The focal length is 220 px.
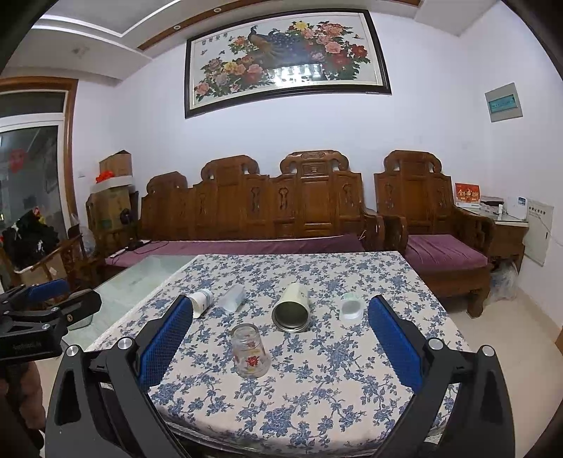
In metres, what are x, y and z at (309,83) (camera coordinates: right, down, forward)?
(0.233, -1.235, 1.414)

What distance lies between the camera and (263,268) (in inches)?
34.76

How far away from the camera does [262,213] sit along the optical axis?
168.4cm

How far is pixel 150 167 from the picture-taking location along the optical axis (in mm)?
1895

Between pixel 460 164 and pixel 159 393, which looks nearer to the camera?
pixel 159 393

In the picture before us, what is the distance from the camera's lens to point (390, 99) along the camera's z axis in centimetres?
132.3

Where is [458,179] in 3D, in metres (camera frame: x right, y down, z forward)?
(1.501, -0.492, 1.322)

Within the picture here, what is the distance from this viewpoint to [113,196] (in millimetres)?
1664

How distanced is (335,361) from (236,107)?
6.163ft

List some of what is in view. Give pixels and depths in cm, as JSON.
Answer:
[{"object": "wooden armchair", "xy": [433, 240], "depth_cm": 122.4}]

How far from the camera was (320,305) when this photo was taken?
23.44 inches

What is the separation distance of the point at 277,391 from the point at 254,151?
5.489ft

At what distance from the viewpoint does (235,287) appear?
63.9 cm

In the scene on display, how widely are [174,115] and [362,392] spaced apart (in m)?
2.36

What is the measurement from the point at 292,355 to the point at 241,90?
190.7cm

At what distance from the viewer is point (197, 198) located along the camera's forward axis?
5.908 ft

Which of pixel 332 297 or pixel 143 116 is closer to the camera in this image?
pixel 332 297

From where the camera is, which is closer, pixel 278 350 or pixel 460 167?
pixel 278 350
